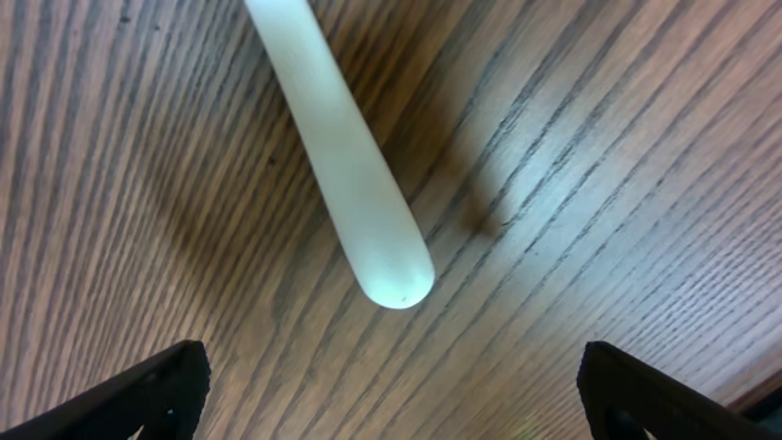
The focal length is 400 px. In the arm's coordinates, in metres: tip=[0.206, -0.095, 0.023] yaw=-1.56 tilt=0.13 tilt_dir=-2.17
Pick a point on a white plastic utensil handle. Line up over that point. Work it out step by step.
White plastic utensil handle: at (379, 232)
Where the gripper would land: (378, 297)
Gap right in the picture: about 0.000 m
Gap up in the picture: about 0.023 m
Picture right, in the arm's axes = (cos(yaw), sin(yaw)) = (cos(-1.56), sin(-1.56)) = (0.011, -1.000)
Picture up, in the arm's axes = (-sin(yaw), cos(yaw)) = (1.000, 0.011)
Move = gap right * picture right + gap up * picture up = 0.000 * (0.011, -1.000) + 0.023 * (1.000, 0.011) = (0.023, 0.000) m
New position = tip + move = (0.206, -0.095) + (0.023, 0.000) = (0.229, -0.095) m
Length of the move = sqrt(0.023^2 + 0.000^2) = 0.023 m
Lined up before moving (within 0.02 m)? 0.023 >= 0.02, so no
